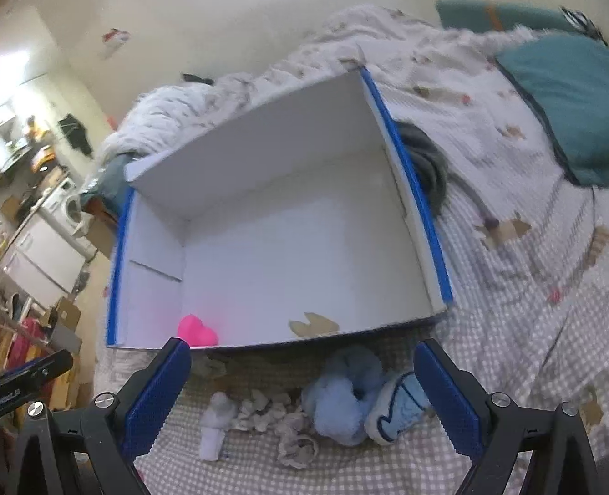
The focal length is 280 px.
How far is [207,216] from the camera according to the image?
0.411m

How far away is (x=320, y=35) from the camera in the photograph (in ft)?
3.291

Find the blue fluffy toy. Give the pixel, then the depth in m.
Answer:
(343,398), 0.171 m

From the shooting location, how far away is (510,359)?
0.168m

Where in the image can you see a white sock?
[218, 421]

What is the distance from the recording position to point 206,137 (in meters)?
0.291

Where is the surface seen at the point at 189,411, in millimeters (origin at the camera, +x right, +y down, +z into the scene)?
(-132, 185, 261)

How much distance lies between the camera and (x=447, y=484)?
119mm

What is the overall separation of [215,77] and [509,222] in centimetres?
166.0

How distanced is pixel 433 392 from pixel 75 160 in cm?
357.1

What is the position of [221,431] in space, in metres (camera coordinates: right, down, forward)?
(-0.081, 0.176, 0.219)

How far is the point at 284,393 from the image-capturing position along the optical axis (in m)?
0.244

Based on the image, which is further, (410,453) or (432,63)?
(432,63)

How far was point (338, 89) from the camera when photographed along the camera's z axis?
0.820 ft

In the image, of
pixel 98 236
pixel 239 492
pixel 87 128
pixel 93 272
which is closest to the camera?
pixel 239 492

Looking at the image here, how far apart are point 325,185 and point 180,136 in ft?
2.460

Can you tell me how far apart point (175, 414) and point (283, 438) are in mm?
169

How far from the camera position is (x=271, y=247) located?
0.339 m

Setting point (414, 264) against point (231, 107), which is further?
point (231, 107)
